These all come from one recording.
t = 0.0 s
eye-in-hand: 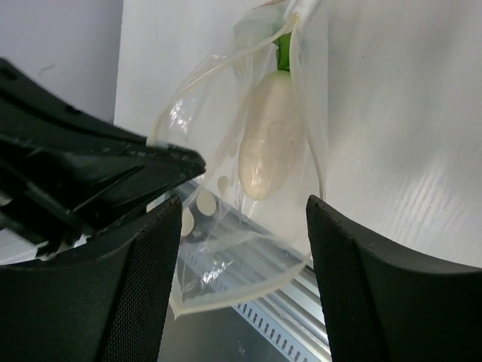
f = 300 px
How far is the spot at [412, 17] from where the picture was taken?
26.4 centimetres
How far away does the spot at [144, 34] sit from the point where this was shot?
54.2 centimetres
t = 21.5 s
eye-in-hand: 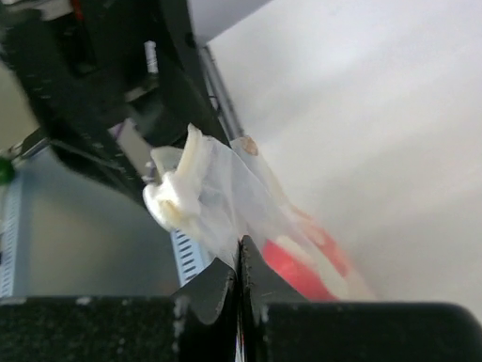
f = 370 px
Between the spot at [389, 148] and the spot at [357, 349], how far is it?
44.3 centimetres
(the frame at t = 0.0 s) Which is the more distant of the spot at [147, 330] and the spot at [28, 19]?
the spot at [28, 19]
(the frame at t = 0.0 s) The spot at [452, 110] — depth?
25.2 centimetres
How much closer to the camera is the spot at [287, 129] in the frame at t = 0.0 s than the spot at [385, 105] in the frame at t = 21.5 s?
23.3 centimetres
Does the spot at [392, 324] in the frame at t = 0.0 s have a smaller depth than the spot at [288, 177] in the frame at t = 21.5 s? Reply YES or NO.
YES
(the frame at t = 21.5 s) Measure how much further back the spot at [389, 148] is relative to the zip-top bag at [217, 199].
28.7 centimetres
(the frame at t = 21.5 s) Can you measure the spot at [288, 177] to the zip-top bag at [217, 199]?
34.1 centimetres
